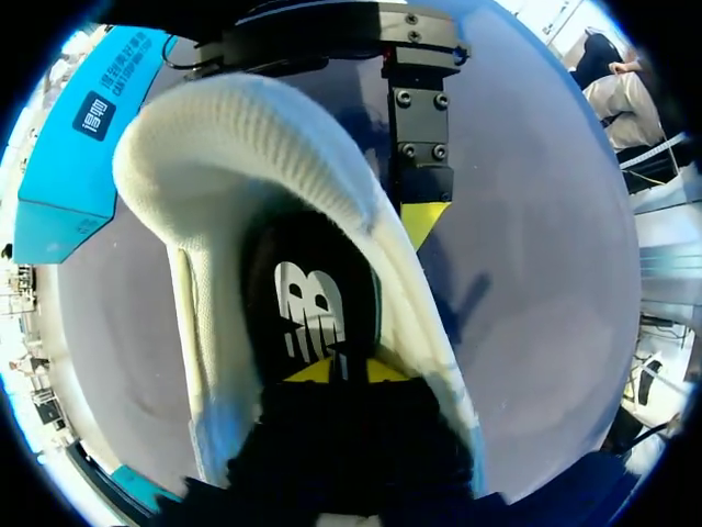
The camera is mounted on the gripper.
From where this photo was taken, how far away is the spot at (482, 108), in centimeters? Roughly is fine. 13 cm
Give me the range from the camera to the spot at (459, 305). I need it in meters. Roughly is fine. 0.13 m
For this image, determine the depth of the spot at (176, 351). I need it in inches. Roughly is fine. 5 in
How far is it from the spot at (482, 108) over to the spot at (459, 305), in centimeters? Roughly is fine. 16 cm
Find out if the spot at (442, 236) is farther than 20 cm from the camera no
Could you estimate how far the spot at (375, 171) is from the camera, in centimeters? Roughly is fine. 14 cm
